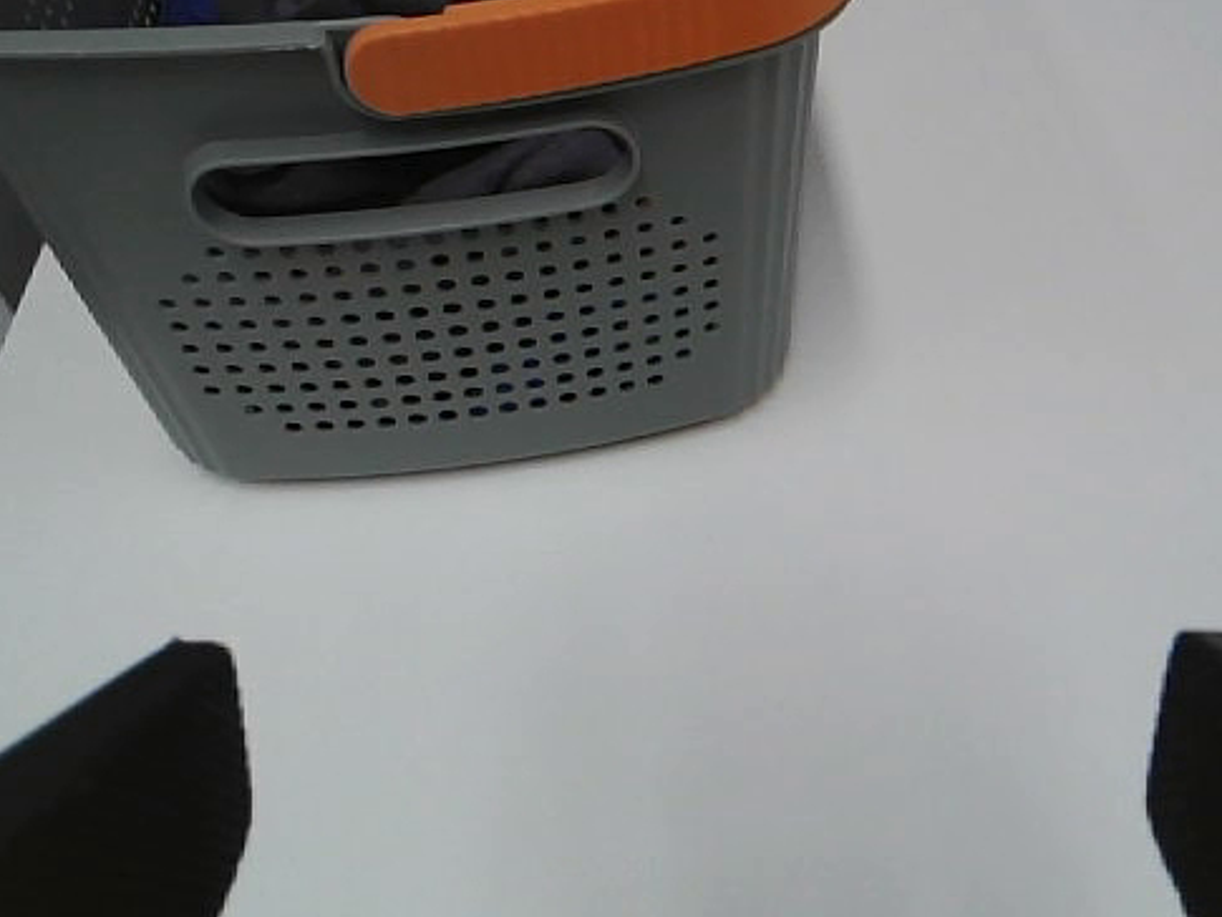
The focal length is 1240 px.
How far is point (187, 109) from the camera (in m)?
0.316
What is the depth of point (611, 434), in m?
0.448
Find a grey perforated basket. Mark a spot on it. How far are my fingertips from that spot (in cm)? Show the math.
Where the fingertips would meet: at (697, 725), depth ≈ 12.1 cm
Grey perforated basket: at (611, 308), depth ≈ 39.7 cm
Forward = object depth - fingertip depth = 39.7 - 12.1 = 27.6 cm
Right of the fingertips ≈ -2.8 cm
Down from the fingertips ≈ -6.1 cm
Total distance = √(forward² + right² + down²) = √(27.6² + (-2.8)² + (-6.1)²) = 28.4 cm
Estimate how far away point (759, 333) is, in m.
0.435
